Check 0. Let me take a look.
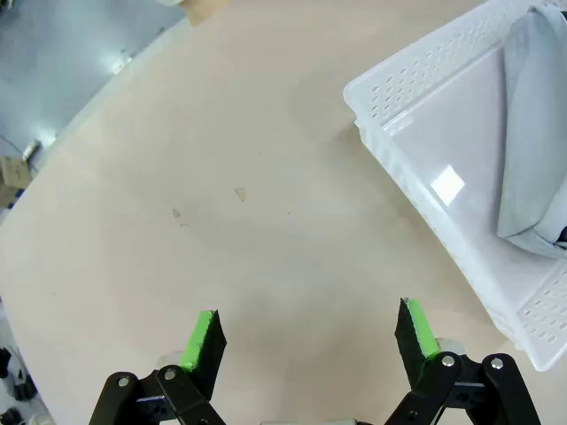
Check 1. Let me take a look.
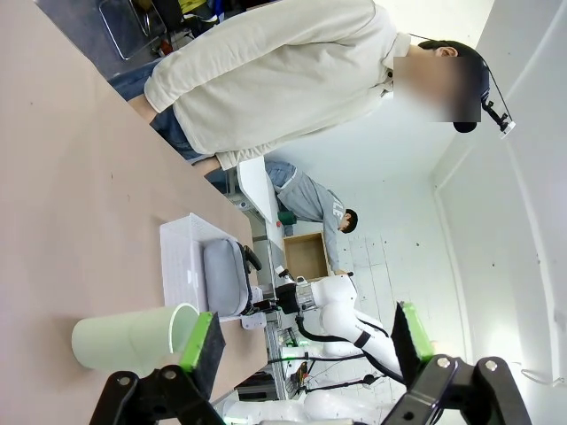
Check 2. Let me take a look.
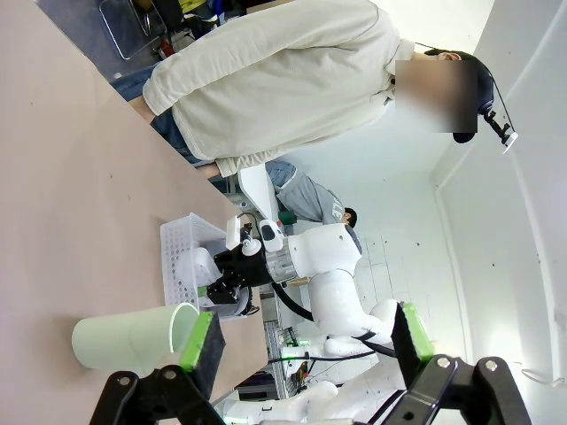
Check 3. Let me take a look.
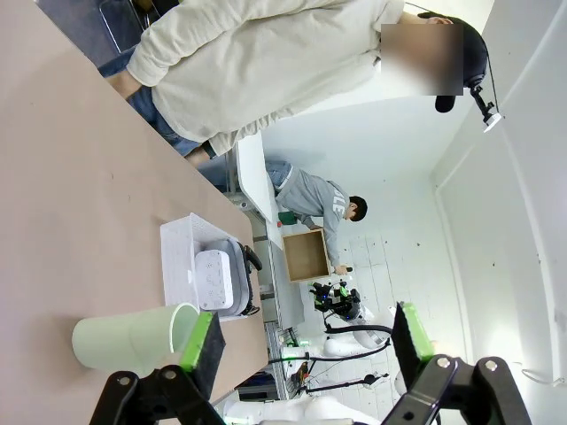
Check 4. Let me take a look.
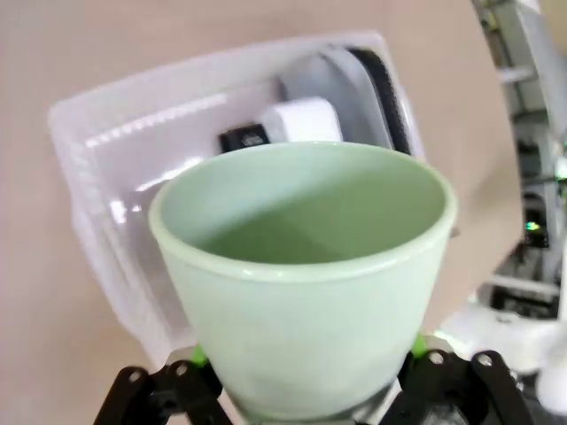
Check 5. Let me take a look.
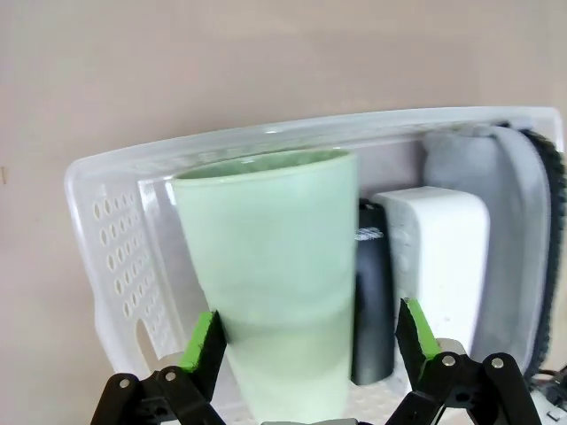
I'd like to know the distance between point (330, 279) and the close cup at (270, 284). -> 2.4 centimetres.
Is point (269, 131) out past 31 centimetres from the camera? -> No.
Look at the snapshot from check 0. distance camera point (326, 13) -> 27.1 centimetres.
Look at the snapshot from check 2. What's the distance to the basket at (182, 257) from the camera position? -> 56.7 centimetres.
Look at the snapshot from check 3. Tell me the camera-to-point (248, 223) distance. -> 125.6 centimetres.
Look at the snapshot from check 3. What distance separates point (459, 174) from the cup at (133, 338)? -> 323.1 centimetres.
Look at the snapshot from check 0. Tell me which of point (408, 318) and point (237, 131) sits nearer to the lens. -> Point (408, 318).
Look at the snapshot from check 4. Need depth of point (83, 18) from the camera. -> 21.2 centimetres.
